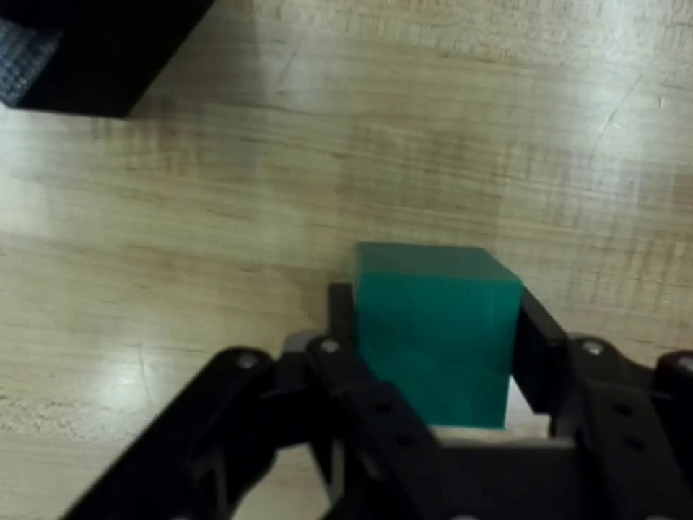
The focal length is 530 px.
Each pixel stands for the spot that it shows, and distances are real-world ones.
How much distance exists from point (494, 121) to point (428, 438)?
0.128 metres

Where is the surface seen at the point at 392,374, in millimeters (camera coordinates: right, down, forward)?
(13, 32, 151)

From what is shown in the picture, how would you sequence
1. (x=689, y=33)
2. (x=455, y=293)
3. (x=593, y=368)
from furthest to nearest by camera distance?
(x=689, y=33), (x=455, y=293), (x=593, y=368)

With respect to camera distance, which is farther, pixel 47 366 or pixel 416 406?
pixel 47 366

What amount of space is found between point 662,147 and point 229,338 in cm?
16.8

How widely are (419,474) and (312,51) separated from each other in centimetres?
14.3

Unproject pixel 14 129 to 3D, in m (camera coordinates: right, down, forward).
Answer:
(-0.113, -0.044, 0.177)

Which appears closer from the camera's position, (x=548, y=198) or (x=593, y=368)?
(x=593, y=368)

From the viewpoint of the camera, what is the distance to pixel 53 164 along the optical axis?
0.180m

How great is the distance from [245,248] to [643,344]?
0.153 m

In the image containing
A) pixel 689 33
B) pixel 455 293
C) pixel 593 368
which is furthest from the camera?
pixel 689 33

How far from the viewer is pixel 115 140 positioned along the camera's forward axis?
0.588 feet

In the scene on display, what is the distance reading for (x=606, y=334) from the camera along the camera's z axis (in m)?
0.201

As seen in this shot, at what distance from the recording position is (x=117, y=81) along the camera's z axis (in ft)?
0.483

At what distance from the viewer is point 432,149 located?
18.4cm

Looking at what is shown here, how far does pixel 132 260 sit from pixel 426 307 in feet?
0.354

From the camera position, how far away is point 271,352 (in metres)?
0.197

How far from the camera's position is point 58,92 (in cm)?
12.2

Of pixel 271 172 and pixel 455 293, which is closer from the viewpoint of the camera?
pixel 455 293

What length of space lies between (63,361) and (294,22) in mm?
148

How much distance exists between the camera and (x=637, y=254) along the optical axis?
0.195 meters

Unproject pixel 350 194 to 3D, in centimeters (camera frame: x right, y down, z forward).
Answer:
(0.1, -2.3, 18.6)

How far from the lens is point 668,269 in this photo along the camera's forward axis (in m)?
0.196
